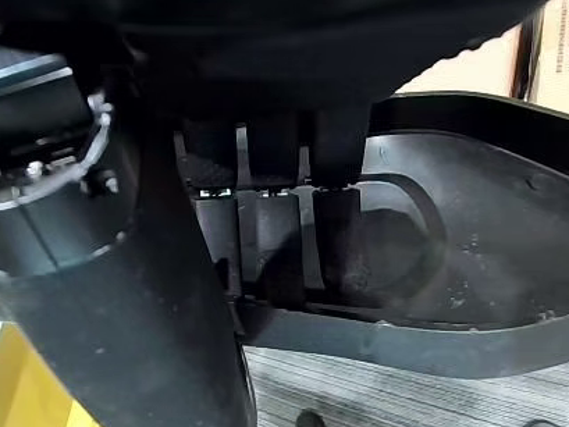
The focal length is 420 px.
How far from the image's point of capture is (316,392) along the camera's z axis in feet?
2.592

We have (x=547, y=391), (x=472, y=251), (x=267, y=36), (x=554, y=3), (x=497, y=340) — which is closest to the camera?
(x=267, y=36)

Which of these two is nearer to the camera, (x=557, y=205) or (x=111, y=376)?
(x=111, y=376)

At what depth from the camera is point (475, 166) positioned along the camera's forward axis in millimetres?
193

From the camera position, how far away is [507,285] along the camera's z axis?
0.483ft

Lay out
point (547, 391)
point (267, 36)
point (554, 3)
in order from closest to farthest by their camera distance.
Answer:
point (267, 36)
point (554, 3)
point (547, 391)

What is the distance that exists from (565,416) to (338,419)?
13.33 inches

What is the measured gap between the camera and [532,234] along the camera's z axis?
164 mm

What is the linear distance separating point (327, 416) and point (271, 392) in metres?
0.128

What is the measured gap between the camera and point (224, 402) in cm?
7.8

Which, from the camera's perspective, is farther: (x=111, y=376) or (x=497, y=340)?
(x=497, y=340)

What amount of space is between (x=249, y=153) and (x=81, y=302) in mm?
64

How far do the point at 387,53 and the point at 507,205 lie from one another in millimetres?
137

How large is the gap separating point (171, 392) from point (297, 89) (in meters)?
0.054

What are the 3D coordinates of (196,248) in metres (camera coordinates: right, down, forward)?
(-0.015, 0.006, 0.068)

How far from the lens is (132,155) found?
2.16 inches

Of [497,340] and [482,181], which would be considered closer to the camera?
[497,340]

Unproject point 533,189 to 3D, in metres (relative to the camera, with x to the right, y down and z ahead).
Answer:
(0.097, -0.008, 0.181)

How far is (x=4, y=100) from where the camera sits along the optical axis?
5.1cm

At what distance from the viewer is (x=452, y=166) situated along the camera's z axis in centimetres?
19.3

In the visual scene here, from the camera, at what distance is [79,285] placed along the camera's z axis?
0.169 ft

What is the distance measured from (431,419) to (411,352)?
27.77 inches

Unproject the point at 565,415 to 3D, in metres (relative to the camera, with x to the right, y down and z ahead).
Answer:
(0.406, 0.295, 0.631)
